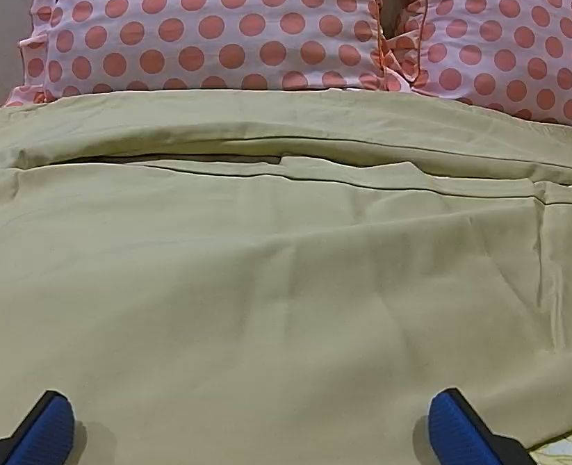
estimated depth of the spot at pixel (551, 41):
16.8 inches
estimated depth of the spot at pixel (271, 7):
17.1 inches
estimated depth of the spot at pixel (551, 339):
5.5 inches
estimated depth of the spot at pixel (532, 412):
4.3 inches
